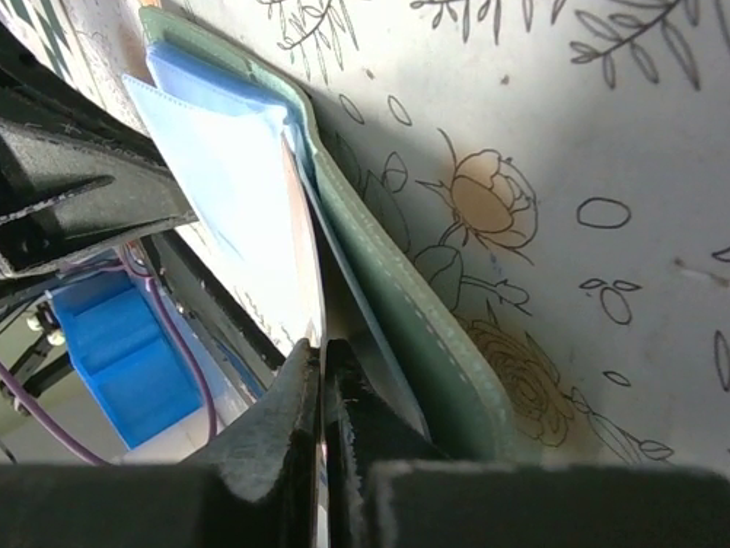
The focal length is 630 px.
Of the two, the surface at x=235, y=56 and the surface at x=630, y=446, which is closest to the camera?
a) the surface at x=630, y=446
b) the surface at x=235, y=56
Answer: a
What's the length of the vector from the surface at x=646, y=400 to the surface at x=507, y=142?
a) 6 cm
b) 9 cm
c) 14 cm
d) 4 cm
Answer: d
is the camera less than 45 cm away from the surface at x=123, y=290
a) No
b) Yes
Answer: a
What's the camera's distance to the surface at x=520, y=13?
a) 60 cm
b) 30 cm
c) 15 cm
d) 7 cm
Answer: d
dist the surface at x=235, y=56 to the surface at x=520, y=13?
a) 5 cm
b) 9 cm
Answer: b
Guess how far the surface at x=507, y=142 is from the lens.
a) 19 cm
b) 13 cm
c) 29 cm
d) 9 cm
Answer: d
